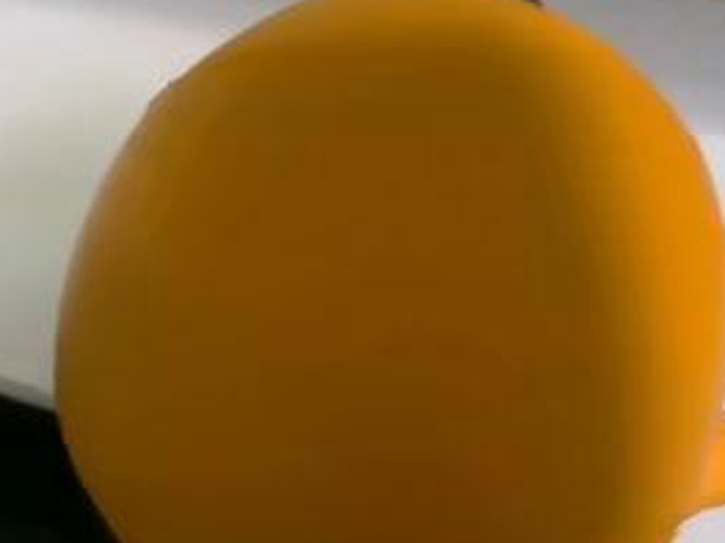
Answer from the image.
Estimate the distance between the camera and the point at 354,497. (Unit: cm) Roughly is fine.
6

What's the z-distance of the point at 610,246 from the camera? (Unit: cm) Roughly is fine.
7

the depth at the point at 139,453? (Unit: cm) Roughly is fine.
7

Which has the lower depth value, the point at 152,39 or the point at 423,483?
point at 423,483

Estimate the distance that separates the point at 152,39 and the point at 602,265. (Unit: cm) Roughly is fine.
26

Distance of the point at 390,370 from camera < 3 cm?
No.

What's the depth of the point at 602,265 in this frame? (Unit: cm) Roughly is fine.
6

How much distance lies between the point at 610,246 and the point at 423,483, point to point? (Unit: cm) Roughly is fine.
2

